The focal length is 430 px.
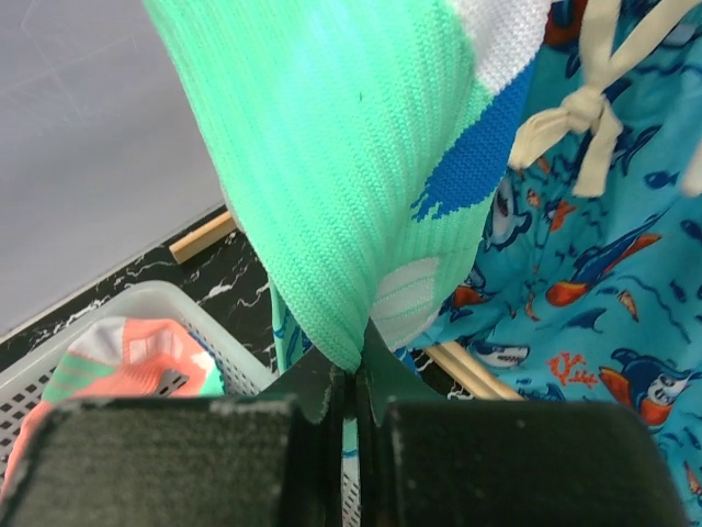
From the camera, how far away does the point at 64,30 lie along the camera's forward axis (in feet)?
1.280

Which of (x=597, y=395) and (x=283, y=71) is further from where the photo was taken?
(x=597, y=395)

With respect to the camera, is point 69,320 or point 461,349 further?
point 69,320

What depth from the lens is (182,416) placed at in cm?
3.3

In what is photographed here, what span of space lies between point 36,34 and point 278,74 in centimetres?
43.9

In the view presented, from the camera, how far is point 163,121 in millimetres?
507

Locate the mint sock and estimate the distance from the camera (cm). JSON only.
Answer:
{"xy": [328, 165], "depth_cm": 8.0}

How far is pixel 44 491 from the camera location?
30mm

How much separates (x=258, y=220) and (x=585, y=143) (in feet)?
0.679

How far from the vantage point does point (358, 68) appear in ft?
0.254

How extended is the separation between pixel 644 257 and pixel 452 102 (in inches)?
9.35

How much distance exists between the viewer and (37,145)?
429 mm

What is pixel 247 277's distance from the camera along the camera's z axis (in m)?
0.526

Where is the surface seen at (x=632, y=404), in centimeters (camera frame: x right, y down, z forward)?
(20.7, 10.2, 31.8)

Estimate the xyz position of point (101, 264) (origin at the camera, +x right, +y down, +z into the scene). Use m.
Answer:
(-0.327, -0.005, 0.548)

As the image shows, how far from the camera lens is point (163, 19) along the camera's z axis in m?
0.076

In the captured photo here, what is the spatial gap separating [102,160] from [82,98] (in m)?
0.072

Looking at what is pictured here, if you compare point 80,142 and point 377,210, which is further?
point 80,142
